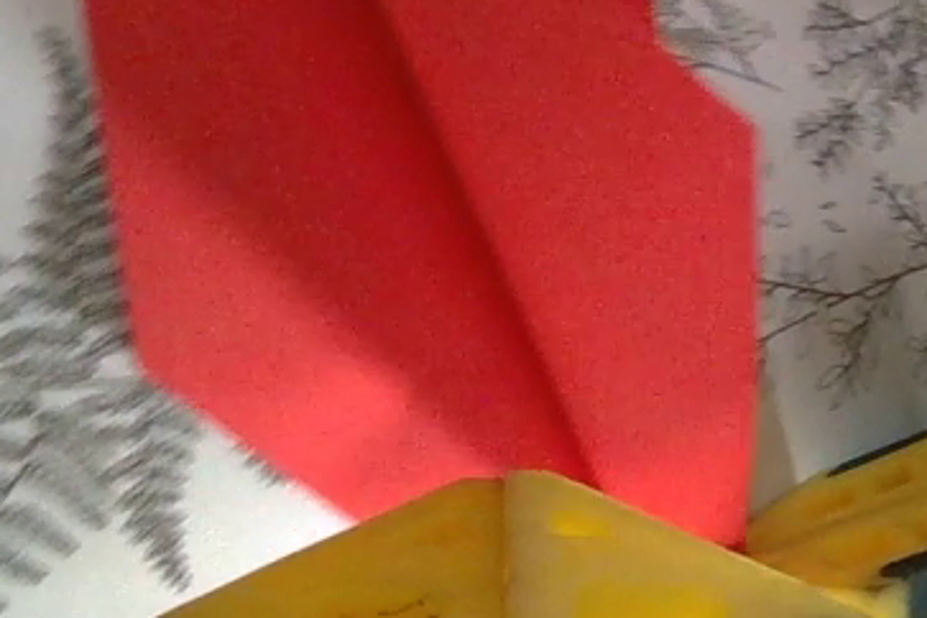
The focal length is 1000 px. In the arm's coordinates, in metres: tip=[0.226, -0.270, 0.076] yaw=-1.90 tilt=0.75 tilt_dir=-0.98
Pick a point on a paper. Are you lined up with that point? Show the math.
Paper: pixel (432, 200)
Spot straight below the gripper: (305, 445)
Error right in the picture ~ 0.019 m
Error up in the picture ~ 0.036 m
Picture right, in the arm's axes = (cos(yaw), sin(yaw)) = (cos(-1.90), sin(-1.90)) = (-0.323, -0.946)
Picture up, in the arm's axes = (-sin(yaw), cos(yaw)) = (0.946, -0.323)
Move = error right * picture right + error up * picture up = 0.019 * (-0.323, -0.946) + 0.036 * (0.946, -0.323) = (0.028, -0.030) m
Target = tip + move = (0.226, -0.270) + (0.028, -0.030) = (0.254, -0.300) m
Distance to move = sqrt(0.028**2 + (-0.030)**2) = 0.041 m
Lined up (within 0.02 m)? 0.041 >= 0.02, so no
